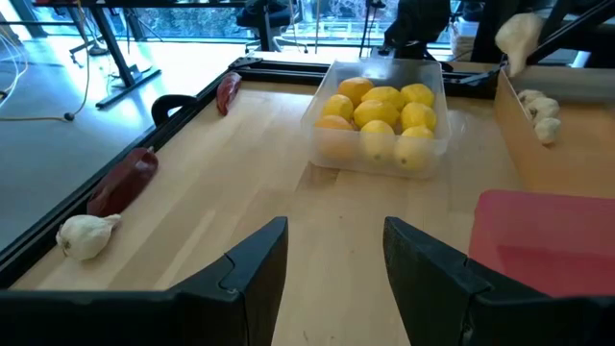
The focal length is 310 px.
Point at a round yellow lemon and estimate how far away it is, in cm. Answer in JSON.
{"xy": [385, 94], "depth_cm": 49.4}
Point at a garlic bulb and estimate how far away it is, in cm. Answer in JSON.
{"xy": [84, 234], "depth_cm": 31.6}
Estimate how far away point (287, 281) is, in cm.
30.5
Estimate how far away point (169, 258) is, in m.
0.333
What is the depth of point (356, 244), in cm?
33.4
